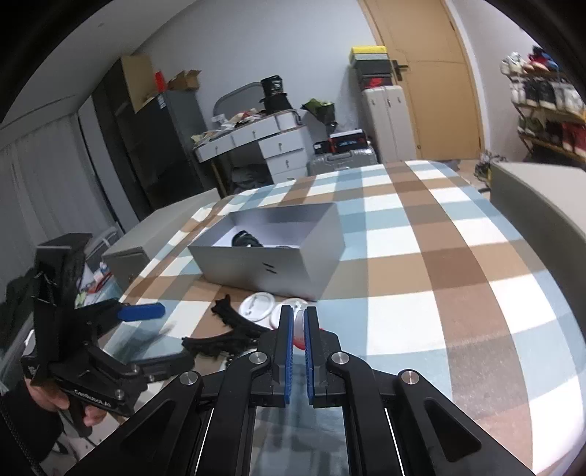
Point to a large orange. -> Can't see any large orange
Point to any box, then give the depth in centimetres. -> (x=270, y=271), 22.4 cm
